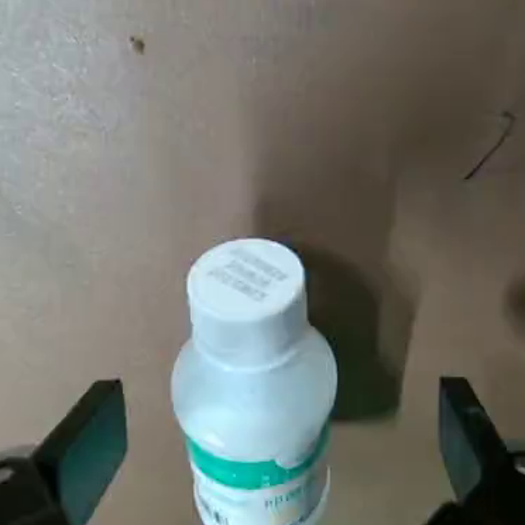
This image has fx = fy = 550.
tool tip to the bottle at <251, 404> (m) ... 0.022
